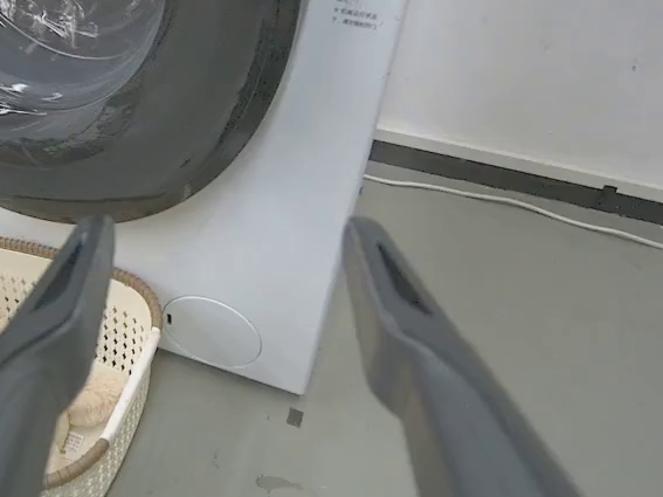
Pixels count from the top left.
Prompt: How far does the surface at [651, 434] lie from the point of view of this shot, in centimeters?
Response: The surface at [651, 434] sits about 75 cm away.

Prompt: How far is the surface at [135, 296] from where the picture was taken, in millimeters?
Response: Depth: 571 mm.

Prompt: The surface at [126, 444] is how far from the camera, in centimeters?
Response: Around 56 cm.

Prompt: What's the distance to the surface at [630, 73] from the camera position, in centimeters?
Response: Looks like 91 cm.

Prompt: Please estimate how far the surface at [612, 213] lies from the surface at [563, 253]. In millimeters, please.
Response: About 149 mm apart.

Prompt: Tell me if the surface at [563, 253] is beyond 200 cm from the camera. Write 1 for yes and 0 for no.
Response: 0

